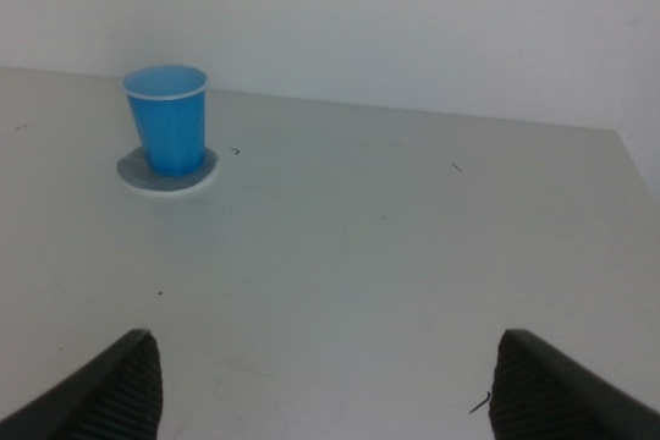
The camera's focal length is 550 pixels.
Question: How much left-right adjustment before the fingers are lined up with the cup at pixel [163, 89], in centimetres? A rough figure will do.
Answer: Left: 13 cm.

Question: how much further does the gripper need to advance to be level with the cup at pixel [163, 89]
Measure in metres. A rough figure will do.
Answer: Approx. 0.38 m.

